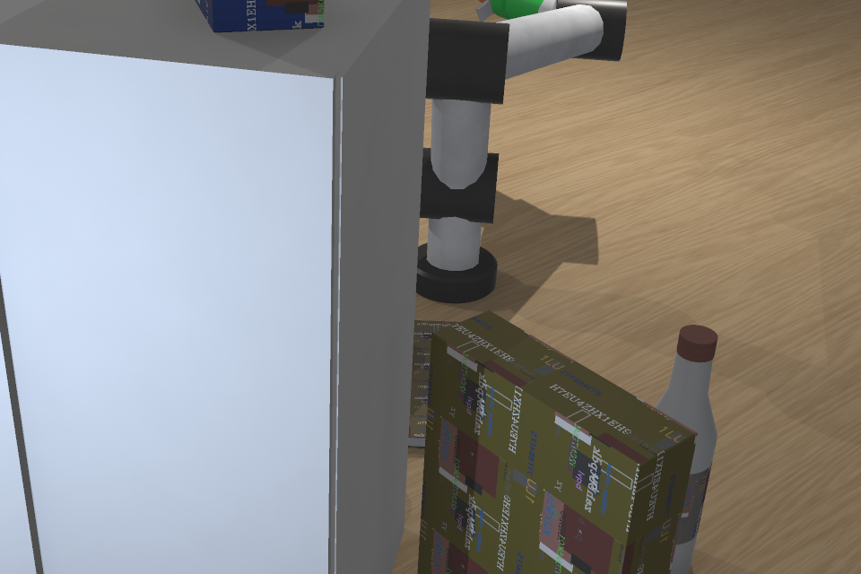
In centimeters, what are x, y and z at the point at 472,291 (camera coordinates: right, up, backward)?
(5.1, -0.5, -140.2)

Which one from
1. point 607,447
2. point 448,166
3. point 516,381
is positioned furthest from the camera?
point 448,166

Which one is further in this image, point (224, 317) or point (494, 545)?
point (494, 545)

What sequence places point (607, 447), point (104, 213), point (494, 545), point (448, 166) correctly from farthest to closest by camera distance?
point (448, 166), point (494, 545), point (607, 447), point (104, 213)

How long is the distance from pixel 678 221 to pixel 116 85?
1.19m

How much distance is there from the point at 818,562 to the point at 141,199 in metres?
0.71

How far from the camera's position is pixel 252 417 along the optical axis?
66.4 centimetres

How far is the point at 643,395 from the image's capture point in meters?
1.25

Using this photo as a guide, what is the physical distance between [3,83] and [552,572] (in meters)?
0.47

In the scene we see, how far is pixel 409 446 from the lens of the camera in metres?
1.15

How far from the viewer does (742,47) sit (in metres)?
2.46

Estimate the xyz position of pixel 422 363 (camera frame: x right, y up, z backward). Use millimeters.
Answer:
(-8, -84, -1259)

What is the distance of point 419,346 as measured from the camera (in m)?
1.29

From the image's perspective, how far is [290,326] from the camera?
63.1 cm

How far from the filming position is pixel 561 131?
6.414 ft

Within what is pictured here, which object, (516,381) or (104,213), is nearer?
(104,213)

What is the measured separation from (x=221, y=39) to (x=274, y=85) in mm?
62

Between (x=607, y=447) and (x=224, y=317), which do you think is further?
(x=607, y=447)

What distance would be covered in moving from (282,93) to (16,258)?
191mm

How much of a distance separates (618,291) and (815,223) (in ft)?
1.31

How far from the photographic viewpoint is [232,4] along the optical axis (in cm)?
61.3

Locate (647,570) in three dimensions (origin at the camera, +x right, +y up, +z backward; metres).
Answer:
(0.144, -0.188, -0.761)

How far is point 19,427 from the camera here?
0.69 m
